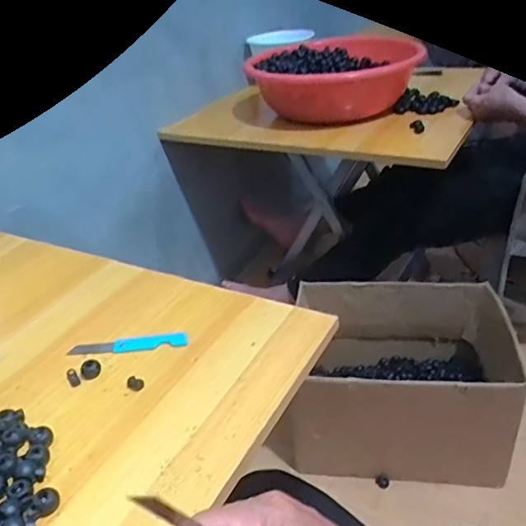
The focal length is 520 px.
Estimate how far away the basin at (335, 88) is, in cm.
109.3
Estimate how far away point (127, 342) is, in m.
0.509
